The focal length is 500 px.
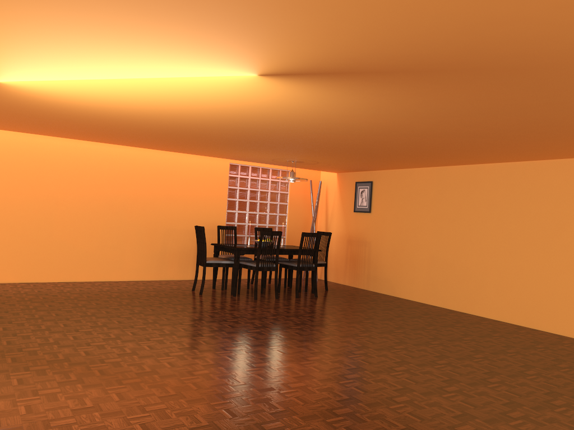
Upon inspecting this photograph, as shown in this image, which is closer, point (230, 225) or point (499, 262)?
point (499, 262)

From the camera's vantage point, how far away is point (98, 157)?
630 cm

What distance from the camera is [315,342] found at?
3901mm

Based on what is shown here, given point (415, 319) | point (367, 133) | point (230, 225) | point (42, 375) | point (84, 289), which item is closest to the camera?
point (42, 375)

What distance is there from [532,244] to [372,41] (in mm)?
3882

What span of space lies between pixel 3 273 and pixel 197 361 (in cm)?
372

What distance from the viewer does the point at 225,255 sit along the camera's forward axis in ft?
21.4

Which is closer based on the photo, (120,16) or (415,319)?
(120,16)

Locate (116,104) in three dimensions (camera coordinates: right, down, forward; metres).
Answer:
(-1.24, -0.81, 3.61)

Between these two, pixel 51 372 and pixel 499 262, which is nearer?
pixel 51 372

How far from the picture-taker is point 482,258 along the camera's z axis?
219 inches

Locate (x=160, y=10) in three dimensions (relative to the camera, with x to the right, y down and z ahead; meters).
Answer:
(-0.47, -0.76, 1.85)

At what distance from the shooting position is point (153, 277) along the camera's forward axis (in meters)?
6.73

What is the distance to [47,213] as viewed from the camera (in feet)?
19.7

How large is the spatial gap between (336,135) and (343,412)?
2513mm

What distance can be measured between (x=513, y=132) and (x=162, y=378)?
9.89ft

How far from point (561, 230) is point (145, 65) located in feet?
13.8

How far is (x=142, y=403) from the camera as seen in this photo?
247cm

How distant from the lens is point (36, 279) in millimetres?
5954

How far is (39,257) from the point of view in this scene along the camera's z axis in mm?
5963

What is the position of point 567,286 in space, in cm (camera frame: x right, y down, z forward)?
(270, 69, 478)

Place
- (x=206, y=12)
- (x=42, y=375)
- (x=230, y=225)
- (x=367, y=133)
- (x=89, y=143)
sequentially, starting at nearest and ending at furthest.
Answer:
(x=206, y=12), (x=42, y=375), (x=367, y=133), (x=89, y=143), (x=230, y=225)

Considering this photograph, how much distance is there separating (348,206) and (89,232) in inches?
145
